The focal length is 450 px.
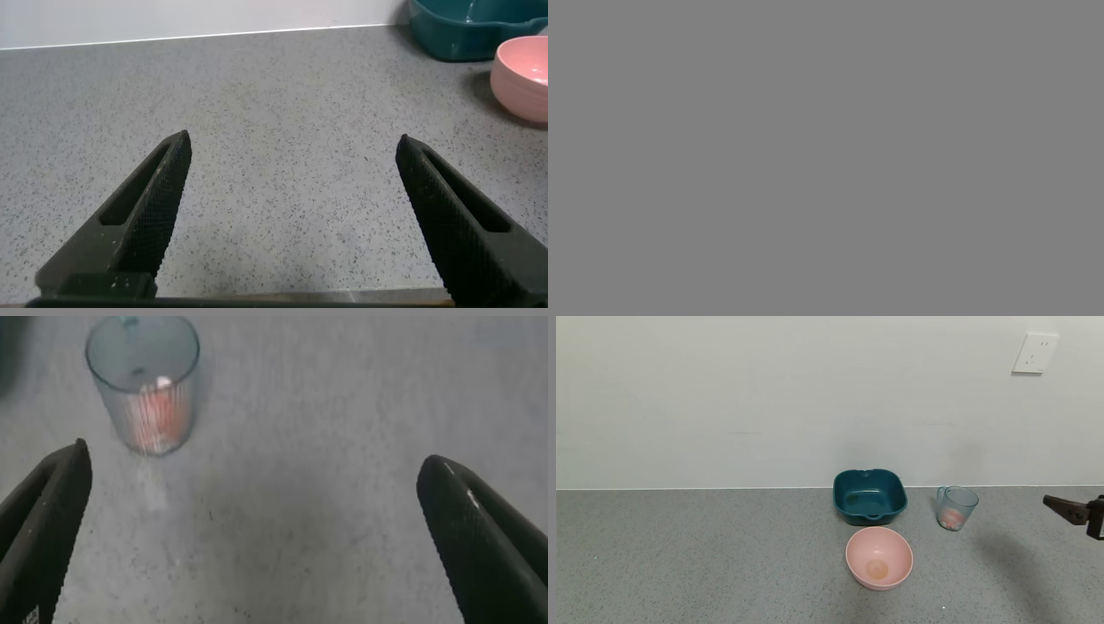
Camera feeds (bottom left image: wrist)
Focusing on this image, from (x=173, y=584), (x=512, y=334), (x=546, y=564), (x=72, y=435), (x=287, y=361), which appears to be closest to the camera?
(x=546, y=564)

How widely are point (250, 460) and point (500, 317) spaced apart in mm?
350

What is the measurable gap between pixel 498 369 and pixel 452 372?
0.052m

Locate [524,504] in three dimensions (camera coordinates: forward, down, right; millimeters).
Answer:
(442, 32, 226)

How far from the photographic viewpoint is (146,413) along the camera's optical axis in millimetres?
337

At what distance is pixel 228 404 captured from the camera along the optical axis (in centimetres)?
44.3

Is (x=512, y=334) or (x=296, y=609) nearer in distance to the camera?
(x=296, y=609)

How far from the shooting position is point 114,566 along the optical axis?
0.354 meters

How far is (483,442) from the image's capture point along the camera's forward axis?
1.534 ft

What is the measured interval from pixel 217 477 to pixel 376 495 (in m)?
0.145

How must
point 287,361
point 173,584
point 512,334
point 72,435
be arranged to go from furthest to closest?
point 512,334
point 287,361
point 72,435
point 173,584

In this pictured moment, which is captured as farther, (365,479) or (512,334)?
(512,334)

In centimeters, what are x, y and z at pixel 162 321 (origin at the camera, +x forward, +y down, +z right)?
(35.7, -12.0, -9.0)

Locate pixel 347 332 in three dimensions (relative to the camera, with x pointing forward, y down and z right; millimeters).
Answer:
(509, -150, 78)

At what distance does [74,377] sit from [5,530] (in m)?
0.390

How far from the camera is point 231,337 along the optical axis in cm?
48.3

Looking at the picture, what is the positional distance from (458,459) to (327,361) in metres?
0.161

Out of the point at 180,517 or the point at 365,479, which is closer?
the point at 180,517

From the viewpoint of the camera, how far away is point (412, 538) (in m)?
0.408

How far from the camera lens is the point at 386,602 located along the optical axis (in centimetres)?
37.8

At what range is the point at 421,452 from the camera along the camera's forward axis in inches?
17.74

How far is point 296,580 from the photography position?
1.227ft

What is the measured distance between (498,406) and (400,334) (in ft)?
0.414
